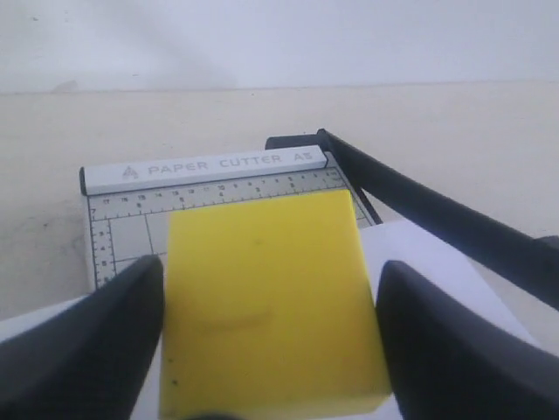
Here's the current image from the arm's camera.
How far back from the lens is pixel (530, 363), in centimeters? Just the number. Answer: 6.6
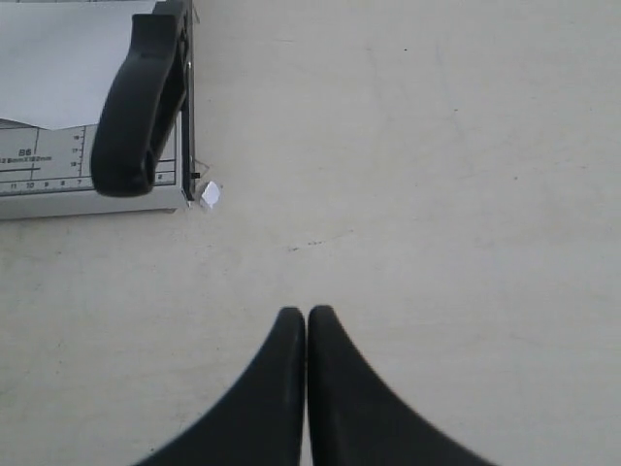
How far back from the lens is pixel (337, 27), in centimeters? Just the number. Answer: 42.0
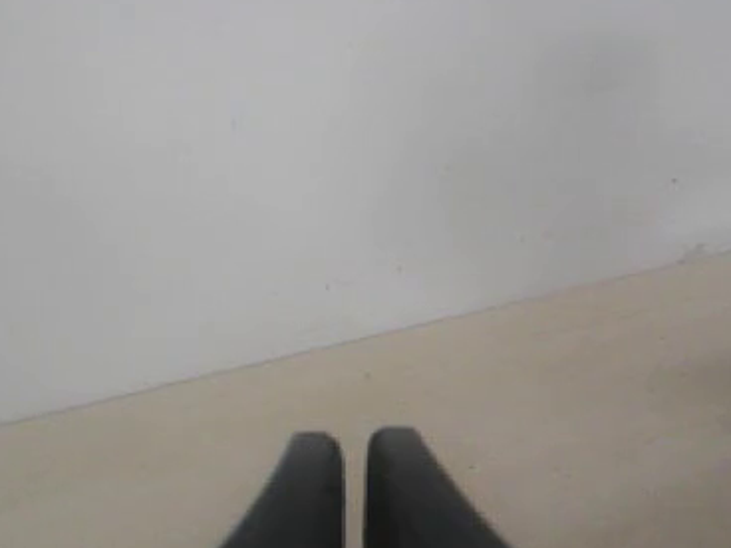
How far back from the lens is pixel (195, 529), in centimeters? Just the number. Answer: 52.3
